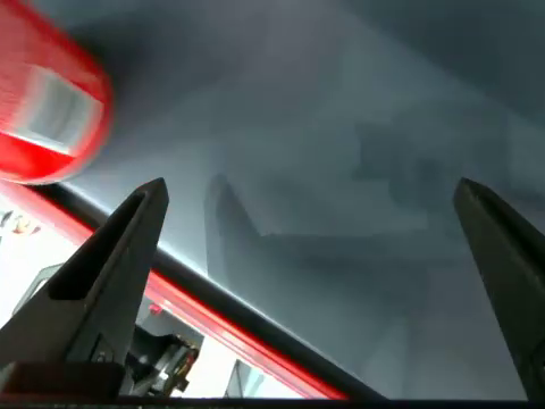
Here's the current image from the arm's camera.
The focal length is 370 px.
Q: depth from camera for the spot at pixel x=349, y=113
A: 16.6cm.
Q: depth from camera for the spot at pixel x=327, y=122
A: 16.6cm.
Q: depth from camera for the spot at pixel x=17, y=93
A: 12.3cm.
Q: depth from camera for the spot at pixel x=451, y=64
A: 16.7cm.
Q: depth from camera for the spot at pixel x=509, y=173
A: 16.1cm.
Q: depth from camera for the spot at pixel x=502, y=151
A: 16.2cm.
